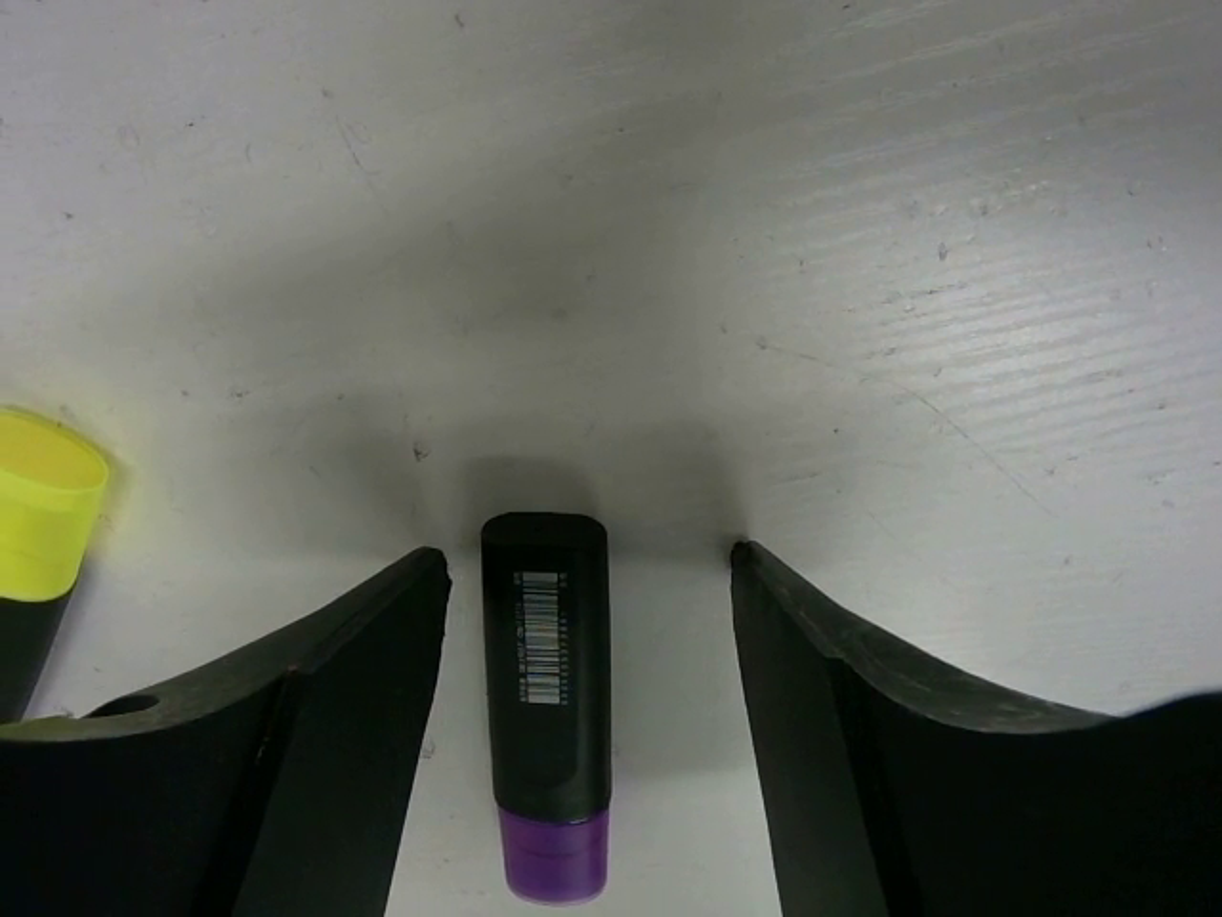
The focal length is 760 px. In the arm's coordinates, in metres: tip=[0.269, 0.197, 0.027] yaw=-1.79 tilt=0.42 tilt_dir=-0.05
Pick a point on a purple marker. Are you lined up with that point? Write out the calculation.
Purple marker: pixel (545, 558)
Going straight down, the gripper lands at: (588, 561)
Gap right in the image ≈ -0.008 m
Gap up in the image ≈ 0.007 m
Image right, in the arm's axes = (cos(yaw), sin(yaw)) = (cos(-1.79), sin(-1.79)) = (-0.217, -0.976)
Image up, in the arm's axes = (-sin(yaw), cos(yaw)) = (0.976, -0.217)
Move = gap right × image right + gap up × image up = -0.008 × (-0.217, -0.976) + 0.007 × (0.976, -0.217) = (0.009, 0.006) m
New position = tip + move = (0.269, 0.197) + (0.009, 0.006) = (0.278, 0.203) m
Length of the move = √(0.009² + 0.006²) = 0.011 m
Lined up (within 0.02 m)? 0.011 < 0.02, so yes
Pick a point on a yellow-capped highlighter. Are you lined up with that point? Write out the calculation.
Yellow-capped highlighter: pixel (52, 476)
Going straight down, the gripper lands at: (588, 561)
Gap right in the image ≈ -0.094 m
Gap up in the image ≈ 0.024 m
Image right, in the arm's axes = (cos(yaw), sin(yaw)) = (cos(-1.79), sin(-1.79)) = (-0.217, -0.976)
Image up, in the arm's axes = (-sin(yaw), cos(yaw)) = (0.976, -0.217)
Move = gap right × image right + gap up × image up = -0.094 × (-0.217, -0.976) + 0.024 × (0.976, -0.217) = (0.044, 0.087) m
New position = tip + move = (0.269, 0.197) + (0.044, 0.087) = (0.313, 0.284) m
Length of the move = √(0.044² + 0.087²) = 0.097 m
Lined up (within 0.02 m)? 0.097 ≥ 0.02, so no
